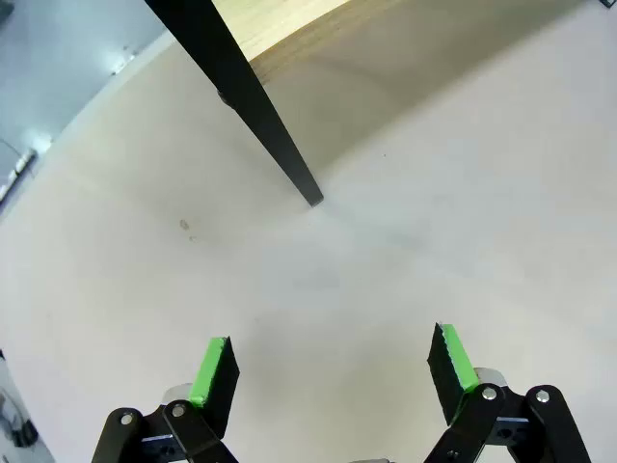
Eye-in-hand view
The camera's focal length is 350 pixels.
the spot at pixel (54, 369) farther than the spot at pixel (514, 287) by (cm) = 4.7
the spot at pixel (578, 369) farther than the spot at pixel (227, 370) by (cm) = 8.4
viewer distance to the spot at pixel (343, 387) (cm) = 22.4
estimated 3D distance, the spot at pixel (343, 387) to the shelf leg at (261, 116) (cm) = 18.6
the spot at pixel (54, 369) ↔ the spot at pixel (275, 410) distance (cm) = 23.0
